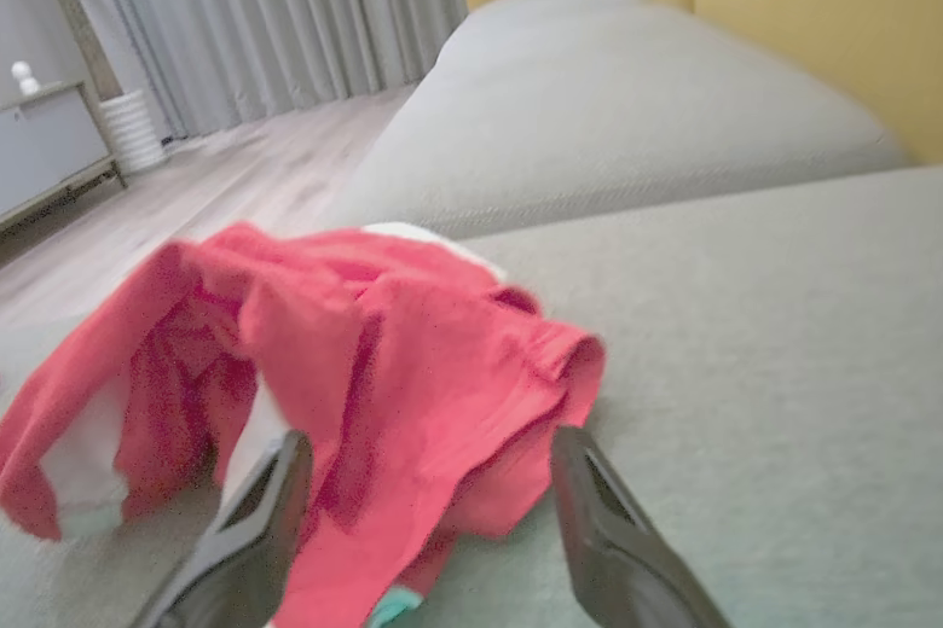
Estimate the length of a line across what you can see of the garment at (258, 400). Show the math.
Physical size ≈ 13.2 cm
Opposite edges: (98, 309), (499, 536)
Size in pixels = √((499 − 98)² + (536 − 309)²) = 461 px
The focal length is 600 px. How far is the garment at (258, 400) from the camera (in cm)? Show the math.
Depth = focal length × physical size ÷ size in pixels = 600 × 13.2 ÷ 461 = 17.2 cm
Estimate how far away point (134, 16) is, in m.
3.27
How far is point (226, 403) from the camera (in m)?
0.21
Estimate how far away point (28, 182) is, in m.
2.29
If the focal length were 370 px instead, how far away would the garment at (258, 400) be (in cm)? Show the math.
Depth = focal length × physical size ÷ size in pixels = 370 × 13.2 ÷ 461 = 10.6 cm
